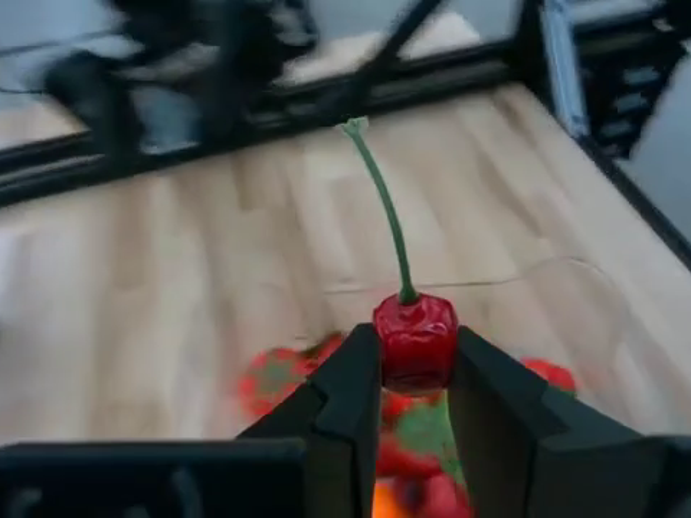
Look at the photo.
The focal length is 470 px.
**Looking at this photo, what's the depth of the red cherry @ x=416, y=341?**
~9.7 cm.

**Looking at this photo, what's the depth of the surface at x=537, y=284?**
~39.5 cm.

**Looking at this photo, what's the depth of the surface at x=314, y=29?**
~29.2 cm.

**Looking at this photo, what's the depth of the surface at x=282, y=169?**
~50.3 cm.

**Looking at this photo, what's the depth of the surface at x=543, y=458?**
~5.4 cm.

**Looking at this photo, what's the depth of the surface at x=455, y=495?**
~26.2 cm.

